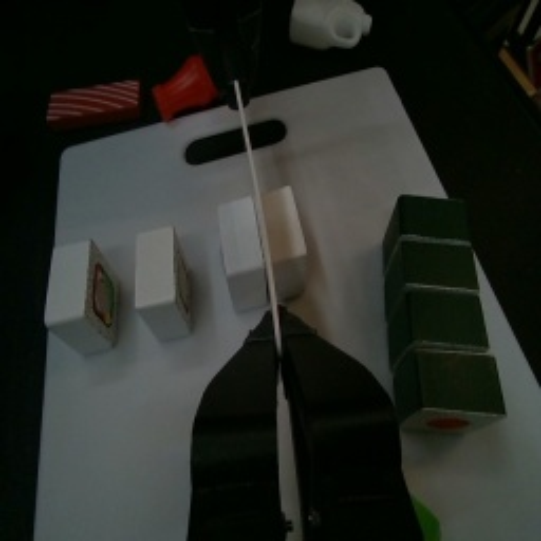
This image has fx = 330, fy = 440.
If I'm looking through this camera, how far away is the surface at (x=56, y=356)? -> 19.4 cm
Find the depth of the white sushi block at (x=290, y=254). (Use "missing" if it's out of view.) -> 17.1 cm
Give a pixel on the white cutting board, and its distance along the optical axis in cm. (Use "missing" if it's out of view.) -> (x=358, y=148), 24.1 cm
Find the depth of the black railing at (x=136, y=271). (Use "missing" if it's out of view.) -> missing
